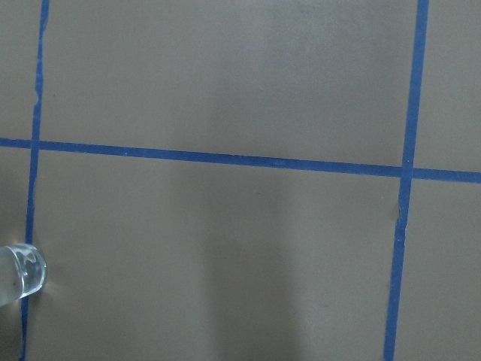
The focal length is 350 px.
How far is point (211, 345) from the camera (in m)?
0.366
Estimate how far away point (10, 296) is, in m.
0.354
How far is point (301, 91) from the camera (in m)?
0.346
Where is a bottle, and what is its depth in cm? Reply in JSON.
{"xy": [22, 263], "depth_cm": 37.1}
